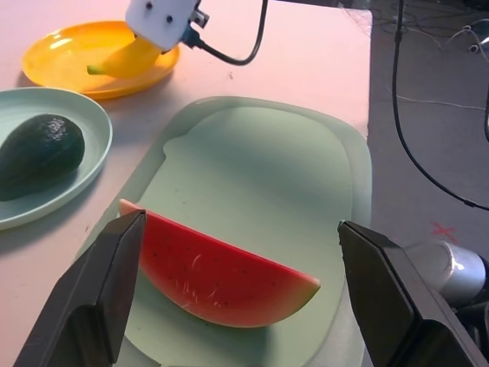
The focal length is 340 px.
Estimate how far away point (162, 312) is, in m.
0.23
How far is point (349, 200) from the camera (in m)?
0.30
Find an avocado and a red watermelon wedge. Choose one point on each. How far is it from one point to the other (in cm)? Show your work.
Avocado: pixel (43, 151), depth ≈ 27.6 cm
Red watermelon wedge: pixel (226, 285), depth ≈ 19.6 cm
Difference across the image ≈ 17.1 cm
Depth difference = 27.6 − 19.6 = 8.0 cm
Total distance = √(difference across the image² + depth difference²) = √(17.1² + 8.0²) = 18.9 cm
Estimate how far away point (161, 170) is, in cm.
32.3
